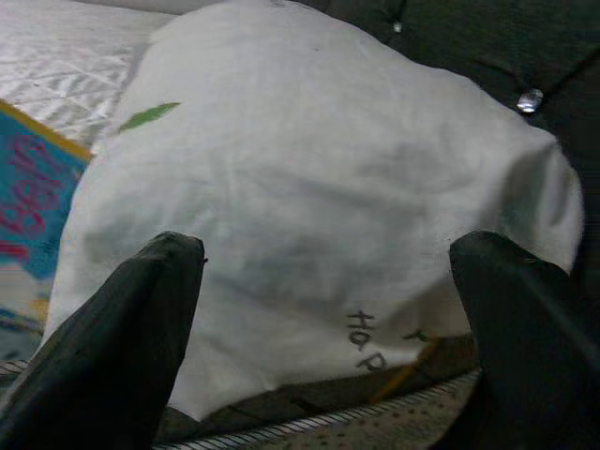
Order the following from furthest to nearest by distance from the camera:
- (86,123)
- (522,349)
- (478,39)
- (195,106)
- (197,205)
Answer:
1. (86,123)
2. (478,39)
3. (195,106)
4. (197,205)
5. (522,349)

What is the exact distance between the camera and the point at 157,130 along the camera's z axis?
23.5 cm

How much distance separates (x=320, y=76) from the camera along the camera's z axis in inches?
10.16

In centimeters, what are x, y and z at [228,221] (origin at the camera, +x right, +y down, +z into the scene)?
(-4.1, 0.0, 21.3)

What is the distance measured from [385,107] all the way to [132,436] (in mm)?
220

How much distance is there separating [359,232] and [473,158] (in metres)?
0.079

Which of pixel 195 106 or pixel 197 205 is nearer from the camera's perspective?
pixel 197 205

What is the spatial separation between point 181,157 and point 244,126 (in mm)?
42

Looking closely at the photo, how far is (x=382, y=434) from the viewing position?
0.333m

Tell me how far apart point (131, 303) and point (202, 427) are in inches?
9.04

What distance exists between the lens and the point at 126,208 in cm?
21.4

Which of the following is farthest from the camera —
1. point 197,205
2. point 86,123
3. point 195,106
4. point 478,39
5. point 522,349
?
point 86,123

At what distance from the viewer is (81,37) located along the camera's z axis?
840 millimetres

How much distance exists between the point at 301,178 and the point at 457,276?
0.126 m

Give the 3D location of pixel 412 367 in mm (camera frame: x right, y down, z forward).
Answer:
(87, 115, 299)

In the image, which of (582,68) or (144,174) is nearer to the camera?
(144,174)

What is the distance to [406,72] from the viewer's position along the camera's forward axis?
27.6 centimetres

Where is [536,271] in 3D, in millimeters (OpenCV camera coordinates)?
(46, 10, 74)

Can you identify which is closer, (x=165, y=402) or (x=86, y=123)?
(x=165, y=402)

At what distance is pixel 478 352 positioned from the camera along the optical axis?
92 millimetres

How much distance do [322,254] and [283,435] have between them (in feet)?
0.512

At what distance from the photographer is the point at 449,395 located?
12.89 inches

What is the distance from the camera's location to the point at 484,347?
0.088m
